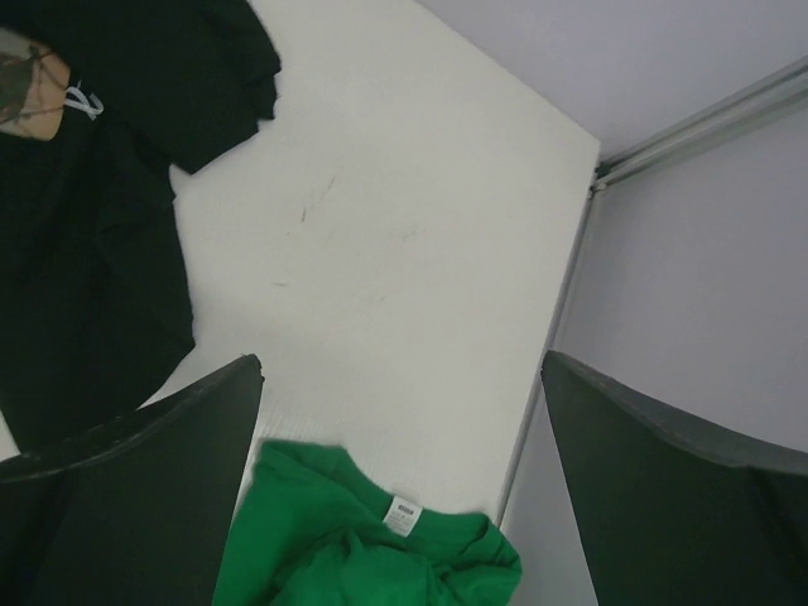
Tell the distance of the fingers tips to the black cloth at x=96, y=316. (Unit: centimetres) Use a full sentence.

Distance from the claw tips to the black cloth at x=96, y=316 is estimated at 30.2 centimetres.

